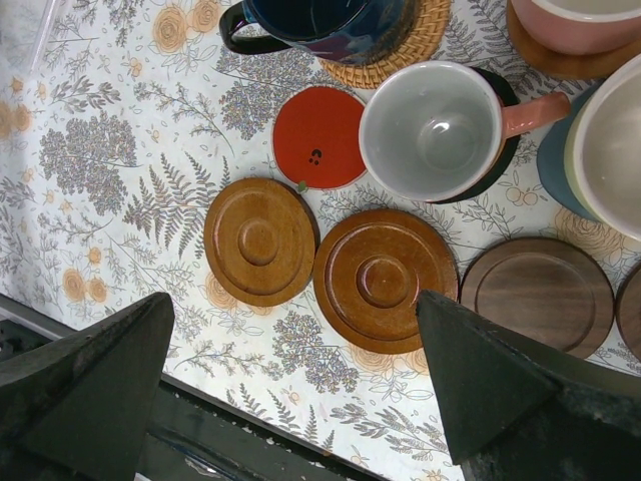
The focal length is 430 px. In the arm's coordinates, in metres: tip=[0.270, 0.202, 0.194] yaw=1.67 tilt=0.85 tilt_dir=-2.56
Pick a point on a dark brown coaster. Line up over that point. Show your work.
Dark brown coaster: at (535, 283)
Spot straight below the gripper: (414, 237)
Offset right in the picture ≈ 0.078 m
Offset up in the picture ≈ -0.026 m
Picture right, in the arm's axes = (cos(yaw), sin(yaw)) = (cos(1.67), sin(1.67)) = (-0.099, 0.995)
Picture up, in the arm's axes = (-sin(yaw), cos(yaw)) = (-0.995, -0.099)
Move = offset right × picture right + offset up × picture up = 0.078 × (-0.099, 0.995) + (-0.026) × (-0.995, -0.099) = (0.018, 0.080) m
New position = tip + move = (0.270, 0.202) + (0.018, 0.080) = (0.288, 0.282) m
Distance to move = √(0.018² + 0.080²) = 0.082 m
Lined up before moving (within 0.02 m)? 0.082 ≥ 0.02, so no
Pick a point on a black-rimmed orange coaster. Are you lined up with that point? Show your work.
Black-rimmed orange coaster: at (317, 122)
Spot straight below the gripper: (414, 237)
Offset right in the picture ≈ -0.077 m
Offset up in the picture ≈ 0.084 m
Picture right, in the arm's axes = (cos(yaw), sin(yaw)) = (cos(1.67), sin(1.67)) = (-0.099, 0.995)
Picture up, in the arm's axes = (-sin(yaw), cos(yaw)) = (-0.995, -0.099)
Move = offset right × picture right + offset up × picture up = -0.077 × (-0.099, 0.995) + 0.084 × (-0.995, -0.099) = (-0.076, -0.085) m
New position = tip + move = (0.270, 0.202) + (-0.076, -0.085) = (0.194, 0.117) m
Distance to move = √((-0.076)² + (-0.085)²) = 0.114 m
Lined up (within 0.02 m)? 0.114 ≥ 0.02, so no
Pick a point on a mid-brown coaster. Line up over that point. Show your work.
Mid-brown coaster: at (359, 75)
Spot straight below the gripper: (414, 237)
Offset right in the picture ≈ -0.044 m
Offset up in the picture ≈ 0.114 m
Picture right, in the arm's axes = (cos(yaw), sin(yaw)) = (cos(1.67), sin(1.67)) = (-0.099, 0.995)
Picture up, in the arm's axes = (-sin(yaw), cos(yaw)) = (-0.995, -0.099)
Move = offset right × picture right + offset up × picture up = -0.044 × (-0.099, 0.995) + 0.114 × (-0.995, -0.099) = (-0.109, -0.055) m
New position = tip + move = (0.270, 0.202) + (-0.109, -0.055) = (0.161, 0.147) m
Distance to move = √((-0.109)² + (-0.055)²) = 0.122 m
Lined up before moving (within 0.02 m)? 0.122 ≥ 0.02, so no
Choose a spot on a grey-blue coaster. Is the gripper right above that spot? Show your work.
Grey-blue coaster: at (550, 150)
Spot straight below the gripper: (414, 237)
Offset right in the picture ≈ 0.080 m
Offset up in the picture ≈ 0.058 m
Picture right, in the arm's axes = (cos(yaw), sin(yaw)) = (cos(1.67), sin(1.67)) = (-0.099, 0.995)
Picture up, in the arm's axes = (-sin(yaw), cos(yaw)) = (-0.995, -0.099)
Move = offset right × picture right + offset up × picture up = 0.080 × (-0.099, 0.995) + 0.058 × (-0.995, -0.099) = (-0.066, 0.074) m
New position = tip + move = (0.270, 0.202) + (-0.066, 0.074) = (0.204, 0.276) m
Distance to move = √((-0.066)² + 0.074²) = 0.099 m
Lined up (within 0.02 m)? 0.099 ≥ 0.02, so no
